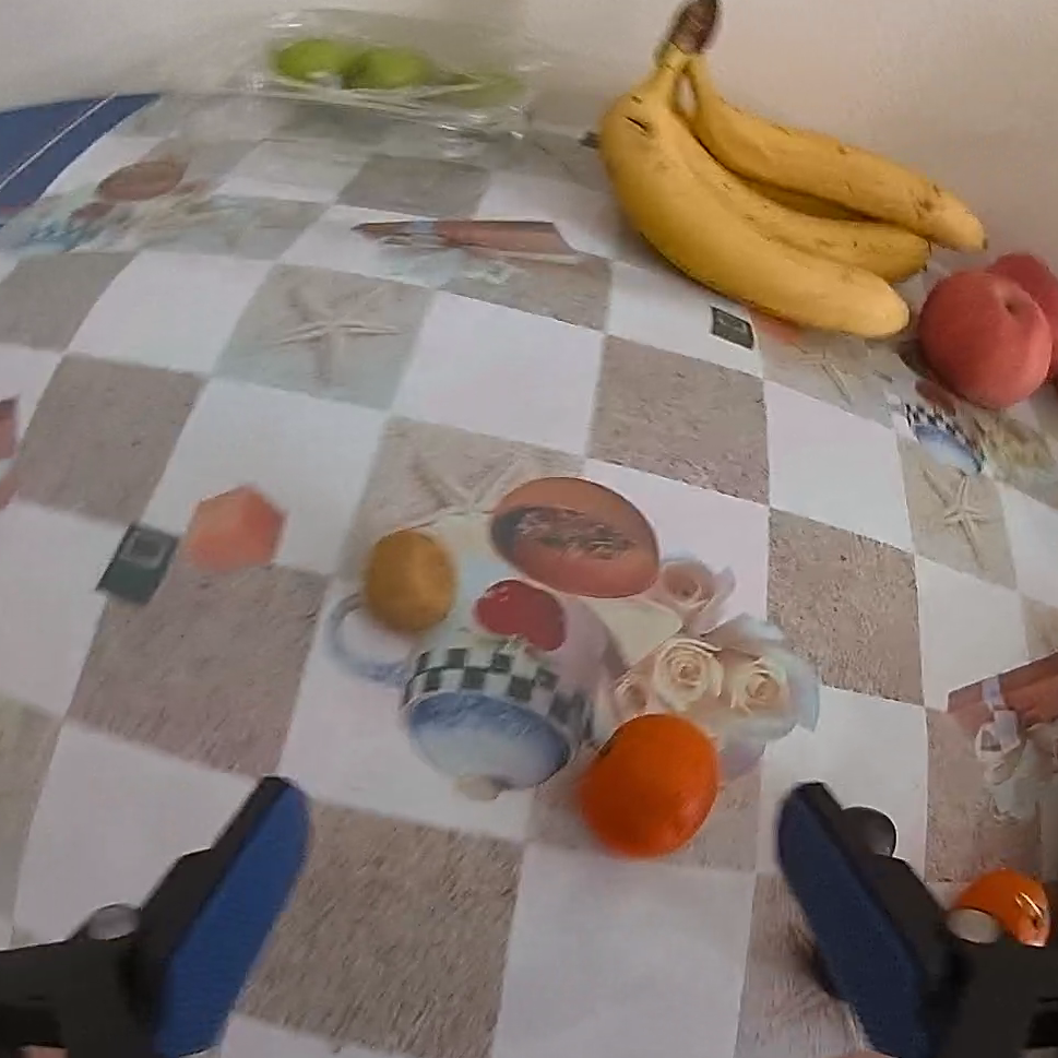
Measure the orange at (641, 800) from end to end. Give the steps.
Physical span ≈ 3.6 cm
Endpoints: (611, 850), (690, 723)
Span in the image = √((690 - 611)² + (850 - 723)²) = 150 px
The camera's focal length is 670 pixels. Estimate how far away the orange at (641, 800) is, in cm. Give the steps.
Depth = focal length × physical span / span in the image = 670 × 3.6 / 150 = 16.1 cm
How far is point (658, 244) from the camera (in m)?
0.266
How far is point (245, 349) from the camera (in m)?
0.213
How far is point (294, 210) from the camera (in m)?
0.256
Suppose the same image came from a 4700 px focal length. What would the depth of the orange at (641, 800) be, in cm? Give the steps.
Depth = focal length × physical span / span in the image = 4700 × 3.6 / 150 = 112.8 cm
